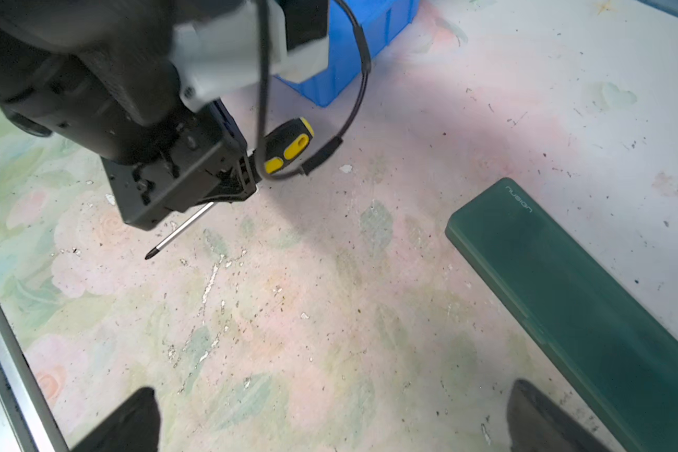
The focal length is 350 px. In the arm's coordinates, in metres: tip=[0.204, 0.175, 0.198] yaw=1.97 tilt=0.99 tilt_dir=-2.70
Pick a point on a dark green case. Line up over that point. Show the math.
Dark green case: at (643, 384)
Where the gripper would land: (343, 406)
Gap right in the image: about 0.201 m
Gap up in the image: about 0.013 m
Image right, in the arm's axes = (cos(yaw), sin(yaw)) = (cos(1.97), sin(1.97)) = (-0.389, 0.921)
Image up, in the arm's axes = (-sin(yaw), cos(yaw)) = (-0.921, -0.389)
Move = gap right * image right + gap up * image up = 0.201 * (-0.389, 0.921) + 0.013 * (-0.921, -0.389) = (-0.090, 0.180) m
Goal = tip + move = (0.204, 0.175) + (-0.090, 0.180) = (0.114, 0.355) m
Distance to move = sqrt((-0.090)^2 + 0.180^2) = 0.201 m
Lined up already (within 0.02 m)? 0.201 >= 0.02, so no
